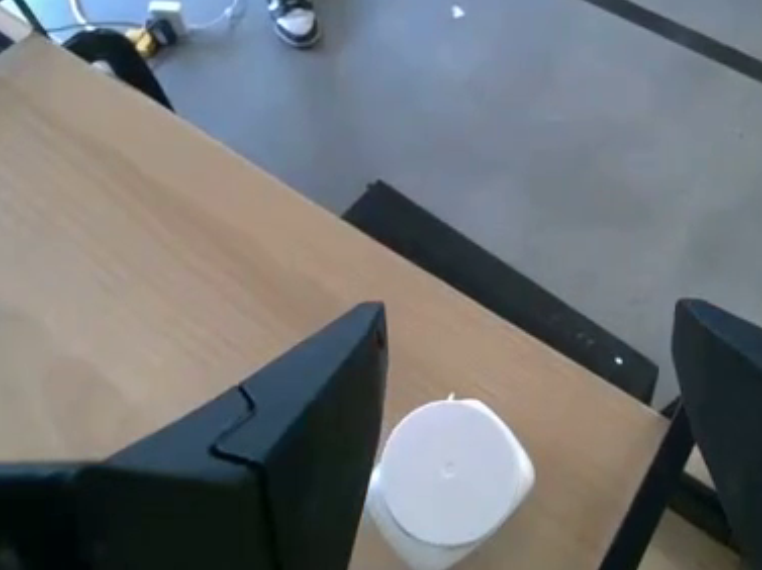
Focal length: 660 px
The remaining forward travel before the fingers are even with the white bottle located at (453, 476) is 0.048 metres.
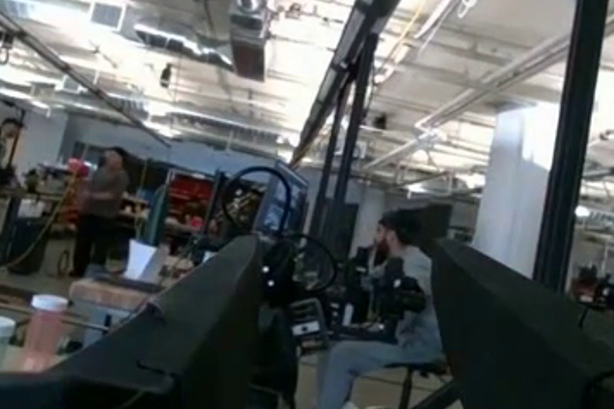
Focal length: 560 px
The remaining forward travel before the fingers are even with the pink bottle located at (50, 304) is 0.283 metres.
